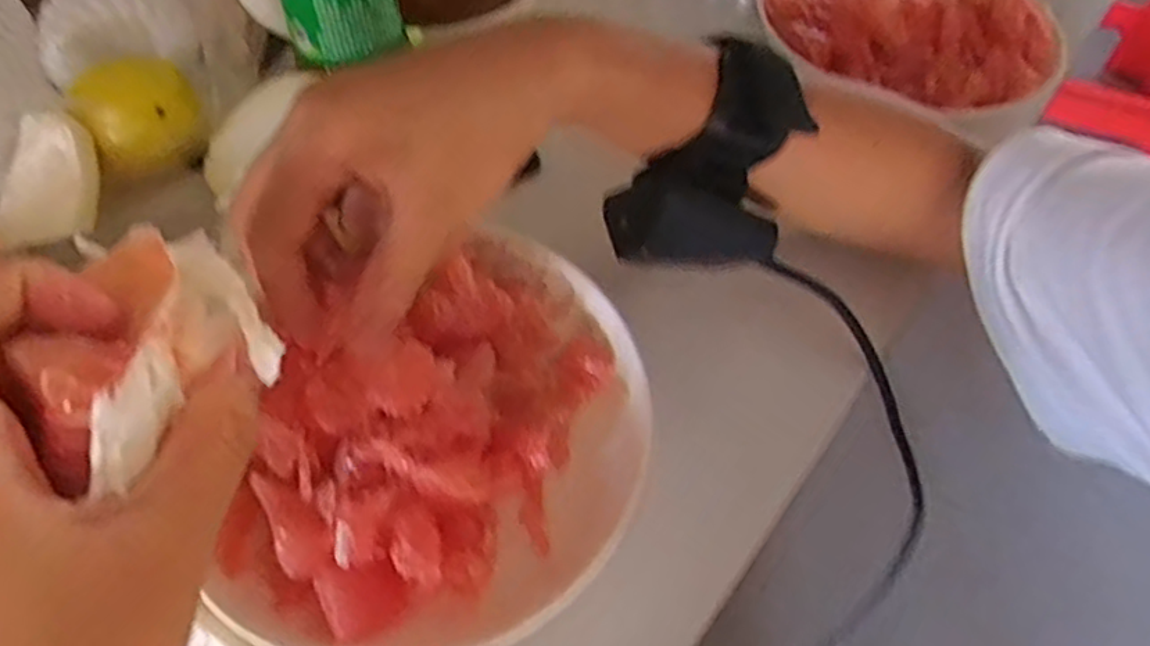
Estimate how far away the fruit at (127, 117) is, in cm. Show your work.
Edges: (68, 111), (206, 112)
Physical size ≈ 6.7 cm
Apparent size = √((206 - 68)² + (112 - 111)²) = 138 px
Focal length ≈ 780 px
Distance = focal length × physical size / apparent size = 780 × 6.7 / 138 = 37.9 cm
